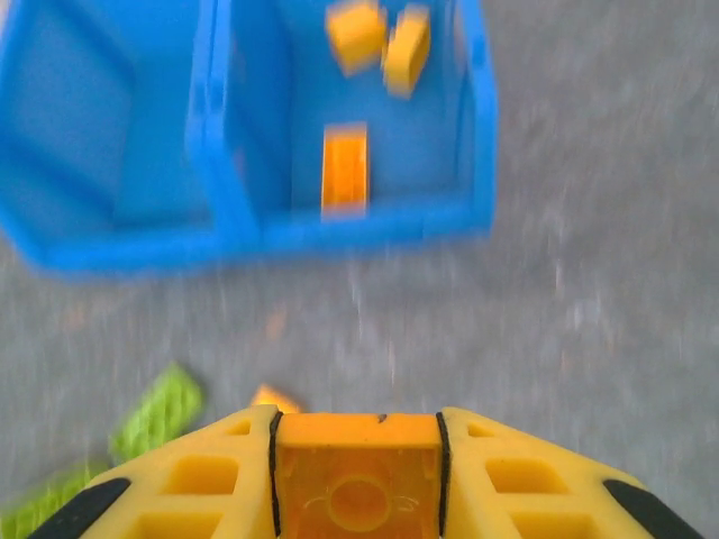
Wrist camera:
What depth does the camera see the orange brick at [357, 481] at?
Answer:
roughly 0.074 metres
Depth to the spot at pixel [400, 122], please.
Answer:
roughly 0.346 metres
How far from the camera would you say the spot at pixel [534, 403] is?
Answer:
roughly 0.268 metres
Camera-wise, the spot at pixel [55, 491] or the spot at pixel [306, 103], which is closer?
Answer:
the spot at pixel [55, 491]
Estimate the distance from the camera to the spot at pixel [560, 228].
Answer:
roughly 0.301 metres
What distance separates the spot at pixel [347, 87] from the camera?
Answer:
roughly 0.364 metres
